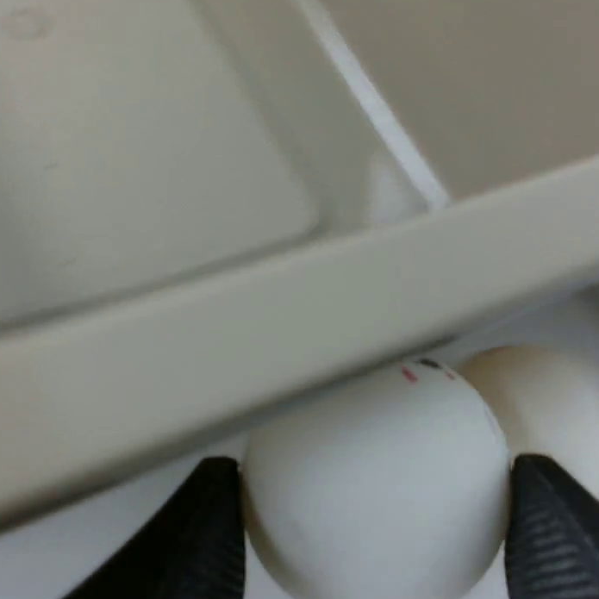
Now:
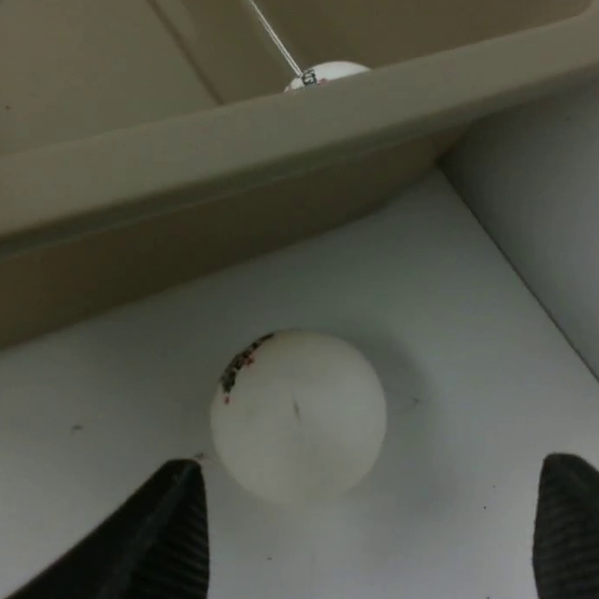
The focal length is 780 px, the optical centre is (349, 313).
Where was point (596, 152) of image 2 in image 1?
out of view
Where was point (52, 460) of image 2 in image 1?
out of view
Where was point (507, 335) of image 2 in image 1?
out of view
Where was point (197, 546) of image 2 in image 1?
on the gripper
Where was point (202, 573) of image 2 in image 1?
on the gripper
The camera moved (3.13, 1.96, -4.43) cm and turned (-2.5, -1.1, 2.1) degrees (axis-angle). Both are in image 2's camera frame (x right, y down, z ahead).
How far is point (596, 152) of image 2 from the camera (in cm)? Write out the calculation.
Same point in image 1: out of view, so can't triangulate
Depth by eye ~ 22.5 cm
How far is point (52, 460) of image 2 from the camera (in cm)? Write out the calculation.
Same point in image 1: out of view, so can't triangulate
Depth by eye ~ 17.4 cm
